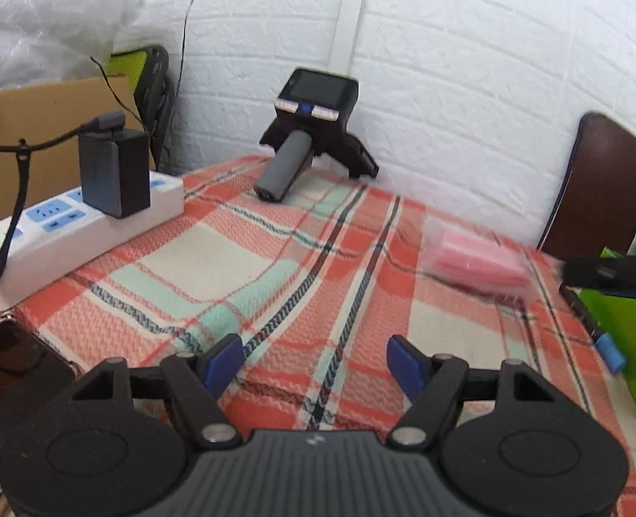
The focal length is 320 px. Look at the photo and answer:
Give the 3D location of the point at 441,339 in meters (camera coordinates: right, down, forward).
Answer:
(0.081, 0.052, 0.195)

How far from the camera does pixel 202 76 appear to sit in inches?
19.19

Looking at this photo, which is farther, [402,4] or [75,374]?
[402,4]

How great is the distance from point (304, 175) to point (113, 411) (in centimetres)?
39.1

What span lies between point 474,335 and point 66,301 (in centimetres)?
26.7

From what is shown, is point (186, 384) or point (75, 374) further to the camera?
point (75, 374)

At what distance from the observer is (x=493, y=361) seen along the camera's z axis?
0.601ft

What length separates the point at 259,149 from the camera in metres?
0.518

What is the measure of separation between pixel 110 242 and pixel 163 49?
1.496 ft

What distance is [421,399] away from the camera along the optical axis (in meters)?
0.073

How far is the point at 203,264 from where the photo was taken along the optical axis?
8.54 inches

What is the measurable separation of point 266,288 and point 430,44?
1.359ft

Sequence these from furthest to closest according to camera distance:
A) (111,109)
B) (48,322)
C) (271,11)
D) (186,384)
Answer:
(271,11)
(111,109)
(48,322)
(186,384)

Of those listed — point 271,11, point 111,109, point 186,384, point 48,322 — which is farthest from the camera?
point 271,11

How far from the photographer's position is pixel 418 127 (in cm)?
43.2

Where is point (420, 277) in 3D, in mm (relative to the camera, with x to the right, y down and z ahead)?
(84, 15, 254)

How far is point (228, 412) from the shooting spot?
0.122 metres

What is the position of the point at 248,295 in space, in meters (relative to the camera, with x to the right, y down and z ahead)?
(-0.044, 0.023, 0.198)

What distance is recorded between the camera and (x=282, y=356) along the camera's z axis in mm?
159

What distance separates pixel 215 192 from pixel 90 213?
146 mm

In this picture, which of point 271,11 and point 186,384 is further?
point 271,11

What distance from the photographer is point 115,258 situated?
19.3 cm

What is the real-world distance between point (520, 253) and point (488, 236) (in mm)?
52
